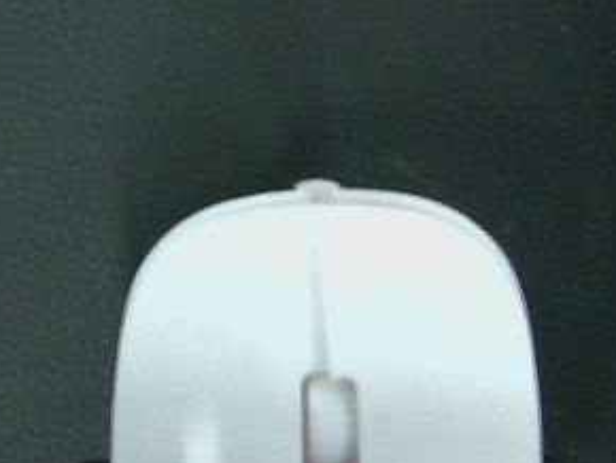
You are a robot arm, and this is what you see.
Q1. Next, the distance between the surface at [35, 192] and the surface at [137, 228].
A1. 0.018 m

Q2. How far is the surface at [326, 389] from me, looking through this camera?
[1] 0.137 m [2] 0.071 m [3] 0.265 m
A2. 1

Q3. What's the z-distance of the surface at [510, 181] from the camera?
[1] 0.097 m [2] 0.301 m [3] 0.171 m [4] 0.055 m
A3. 3

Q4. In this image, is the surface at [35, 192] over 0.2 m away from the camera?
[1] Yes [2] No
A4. 2

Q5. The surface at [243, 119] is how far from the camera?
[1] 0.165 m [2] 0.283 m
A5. 1

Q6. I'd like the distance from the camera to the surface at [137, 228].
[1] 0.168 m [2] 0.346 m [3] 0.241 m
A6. 1

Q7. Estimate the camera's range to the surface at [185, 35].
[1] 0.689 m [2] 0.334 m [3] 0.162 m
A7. 3

